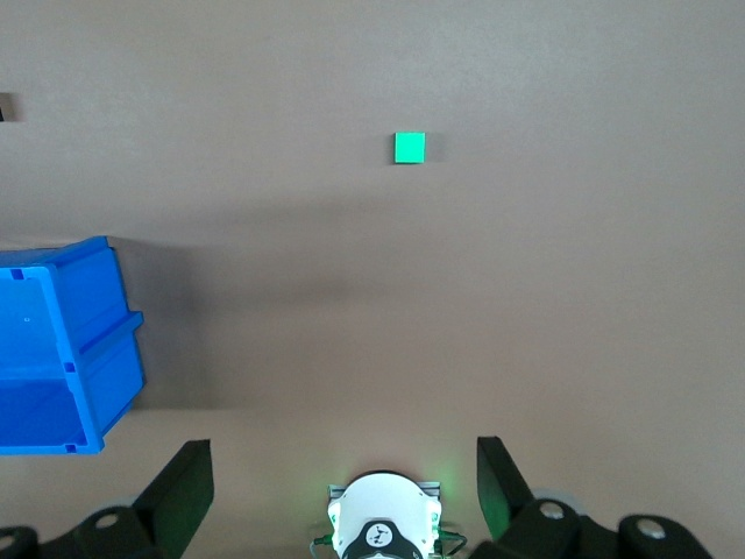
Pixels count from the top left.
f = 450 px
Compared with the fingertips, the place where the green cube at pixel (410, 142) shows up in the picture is higher.
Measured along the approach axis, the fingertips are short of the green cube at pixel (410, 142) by 39.8 centimetres.
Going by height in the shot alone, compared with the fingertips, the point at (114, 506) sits lower.
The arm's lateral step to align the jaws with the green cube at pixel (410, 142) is 5.6 centimetres to the right.
